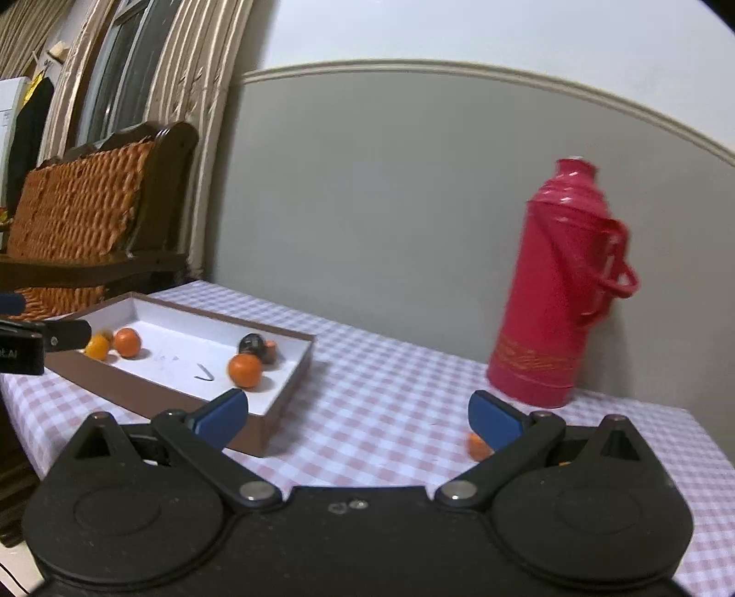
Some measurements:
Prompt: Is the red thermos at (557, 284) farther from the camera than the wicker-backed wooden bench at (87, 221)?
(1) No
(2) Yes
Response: 1

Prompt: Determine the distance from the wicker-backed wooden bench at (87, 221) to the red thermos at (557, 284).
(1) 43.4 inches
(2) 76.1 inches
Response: 1

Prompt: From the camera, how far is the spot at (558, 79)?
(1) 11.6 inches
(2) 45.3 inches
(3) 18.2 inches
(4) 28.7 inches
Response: 3

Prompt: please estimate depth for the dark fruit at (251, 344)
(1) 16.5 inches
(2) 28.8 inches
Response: 1

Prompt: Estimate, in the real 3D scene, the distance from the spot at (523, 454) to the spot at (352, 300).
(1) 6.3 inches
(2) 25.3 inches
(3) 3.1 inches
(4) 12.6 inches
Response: 2

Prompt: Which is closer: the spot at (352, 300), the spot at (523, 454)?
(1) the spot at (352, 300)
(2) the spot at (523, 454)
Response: 2

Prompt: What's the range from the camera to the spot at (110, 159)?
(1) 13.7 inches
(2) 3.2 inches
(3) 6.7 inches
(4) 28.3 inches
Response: 4

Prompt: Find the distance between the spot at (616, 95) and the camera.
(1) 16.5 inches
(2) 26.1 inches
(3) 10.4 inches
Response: 1

